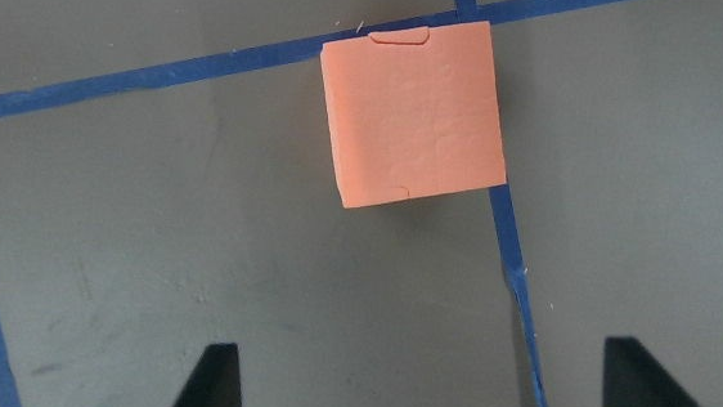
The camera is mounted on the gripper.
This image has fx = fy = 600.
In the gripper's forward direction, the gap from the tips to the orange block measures 5.9 cm.
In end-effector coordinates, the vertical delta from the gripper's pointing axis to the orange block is 6.9 cm up.
